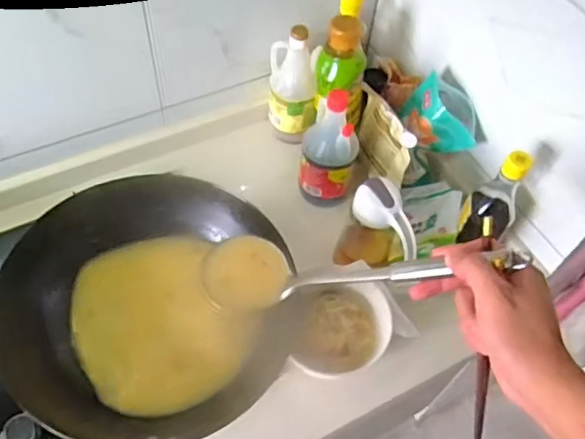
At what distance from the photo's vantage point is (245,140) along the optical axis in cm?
106.1

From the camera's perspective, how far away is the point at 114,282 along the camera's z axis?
2.279 feet

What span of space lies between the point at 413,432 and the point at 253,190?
86.4 centimetres

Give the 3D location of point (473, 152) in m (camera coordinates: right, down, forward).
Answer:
(0.295, -0.109, 0.924)

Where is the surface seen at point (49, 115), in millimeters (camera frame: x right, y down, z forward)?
(-403, -172, 932)

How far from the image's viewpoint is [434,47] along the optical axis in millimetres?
924

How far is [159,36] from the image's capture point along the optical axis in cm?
93.1

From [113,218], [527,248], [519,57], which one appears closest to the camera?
[113,218]

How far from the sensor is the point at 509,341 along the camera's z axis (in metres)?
0.416

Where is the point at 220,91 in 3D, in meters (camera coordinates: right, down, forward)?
(-0.130, -0.230, 1.017)

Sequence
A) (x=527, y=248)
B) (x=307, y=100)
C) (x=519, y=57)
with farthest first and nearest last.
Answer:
(x=307, y=100)
(x=527, y=248)
(x=519, y=57)

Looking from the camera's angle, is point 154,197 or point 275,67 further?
point 275,67

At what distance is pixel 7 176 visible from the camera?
3.045 feet

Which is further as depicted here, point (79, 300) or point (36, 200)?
point (36, 200)

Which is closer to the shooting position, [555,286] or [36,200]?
[36,200]

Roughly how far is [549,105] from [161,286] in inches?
22.35

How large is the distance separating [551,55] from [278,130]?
1.581ft

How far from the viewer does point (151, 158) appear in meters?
1.001

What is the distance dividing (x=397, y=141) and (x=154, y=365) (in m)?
0.500

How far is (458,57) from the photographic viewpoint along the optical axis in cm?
88.5

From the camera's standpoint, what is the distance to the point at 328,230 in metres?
1.093

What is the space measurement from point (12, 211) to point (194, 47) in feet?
1.349

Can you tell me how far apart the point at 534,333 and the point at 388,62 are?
704 millimetres
